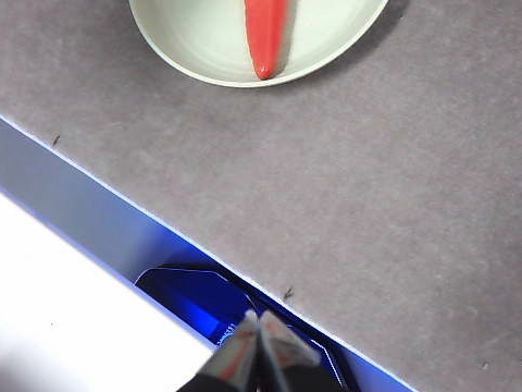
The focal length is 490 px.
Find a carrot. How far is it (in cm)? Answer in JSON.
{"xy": [271, 25], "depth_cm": 33.5}
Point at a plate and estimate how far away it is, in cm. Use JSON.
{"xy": [189, 14], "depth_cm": 37.9}
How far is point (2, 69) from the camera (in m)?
0.405
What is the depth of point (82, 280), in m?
0.358
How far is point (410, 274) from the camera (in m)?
0.314
